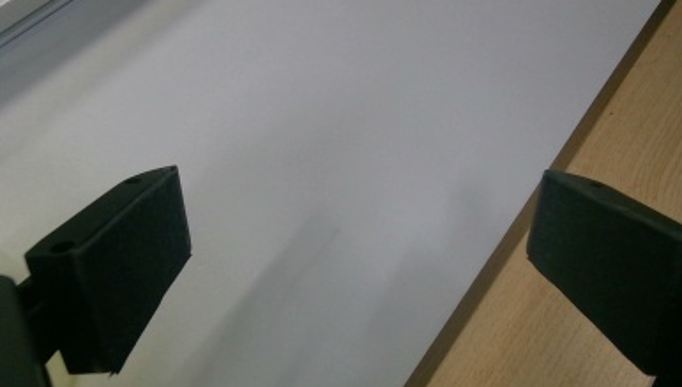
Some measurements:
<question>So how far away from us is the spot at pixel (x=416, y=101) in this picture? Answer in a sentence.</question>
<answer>The camera depth at the spot at pixel (x=416, y=101) is 157 millimetres.</answer>
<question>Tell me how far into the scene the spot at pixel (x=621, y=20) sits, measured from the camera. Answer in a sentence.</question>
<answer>From where the picture was taken, the spot at pixel (x=621, y=20) is about 170 millimetres away.</answer>
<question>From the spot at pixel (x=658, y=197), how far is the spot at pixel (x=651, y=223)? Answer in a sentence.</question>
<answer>distance from the spot at pixel (x=658, y=197) to the spot at pixel (x=651, y=223) is roughly 107 millimetres</answer>
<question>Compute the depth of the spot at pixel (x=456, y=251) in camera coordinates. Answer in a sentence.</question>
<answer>The spot at pixel (x=456, y=251) is at a depth of 126 millimetres.</answer>
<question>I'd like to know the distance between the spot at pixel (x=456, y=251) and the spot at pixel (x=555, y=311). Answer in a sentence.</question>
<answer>A straight line from the spot at pixel (x=456, y=251) to the spot at pixel (x=555, y=311) would be 41 millimetres long.</answer>
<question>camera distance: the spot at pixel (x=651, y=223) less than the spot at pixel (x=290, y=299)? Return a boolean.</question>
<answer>True</answer>
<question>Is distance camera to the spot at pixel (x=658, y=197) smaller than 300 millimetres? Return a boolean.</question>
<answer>True</answer>
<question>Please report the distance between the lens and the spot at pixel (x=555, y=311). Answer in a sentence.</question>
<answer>The range from the camera to the spot at pixel (x=555, y=311) is 131 millimetres.</answer>
